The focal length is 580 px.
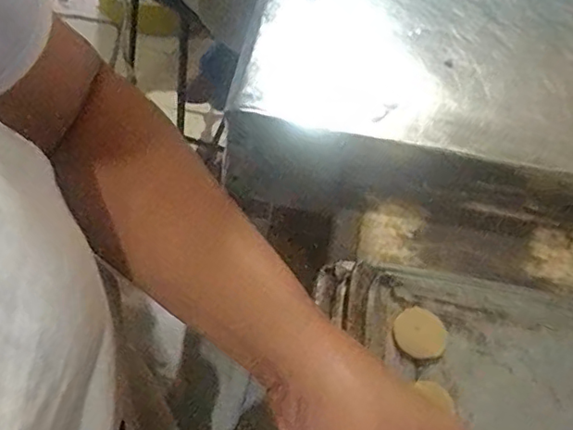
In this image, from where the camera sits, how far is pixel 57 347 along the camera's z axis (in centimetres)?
22.6

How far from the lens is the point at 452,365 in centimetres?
34.0

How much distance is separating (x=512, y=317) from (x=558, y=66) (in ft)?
0.762

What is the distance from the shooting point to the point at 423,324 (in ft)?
1.152

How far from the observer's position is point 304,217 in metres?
0.436

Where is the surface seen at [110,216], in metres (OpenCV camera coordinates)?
(-0.095, 0.001, 0.309)

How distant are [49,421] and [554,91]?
422 millimetres

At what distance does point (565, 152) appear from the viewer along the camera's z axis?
1.412 feet

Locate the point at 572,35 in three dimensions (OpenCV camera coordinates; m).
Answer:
(0.239, -0.151, 0.515)

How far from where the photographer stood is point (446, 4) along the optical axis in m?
0.527

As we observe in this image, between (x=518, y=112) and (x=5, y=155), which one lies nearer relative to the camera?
(x=5, y=155)

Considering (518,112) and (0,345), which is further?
(518,112)

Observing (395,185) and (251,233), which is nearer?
(251,233)

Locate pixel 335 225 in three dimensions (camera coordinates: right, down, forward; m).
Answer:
(0.034, 0.008, 0.421)

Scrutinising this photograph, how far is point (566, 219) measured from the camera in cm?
43.7

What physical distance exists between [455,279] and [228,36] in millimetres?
465

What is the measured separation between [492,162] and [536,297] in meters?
0.106

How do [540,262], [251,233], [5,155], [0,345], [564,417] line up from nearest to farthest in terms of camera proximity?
[0,345]
[5,155]
[251,233]
[564,417]
[540,262]

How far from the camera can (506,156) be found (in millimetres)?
431

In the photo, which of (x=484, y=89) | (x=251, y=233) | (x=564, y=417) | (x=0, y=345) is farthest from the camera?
(x=484, y=89)

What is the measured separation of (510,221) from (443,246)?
0.184 feet

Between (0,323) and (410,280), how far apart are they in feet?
0.798

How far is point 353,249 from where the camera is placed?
41.3 cm
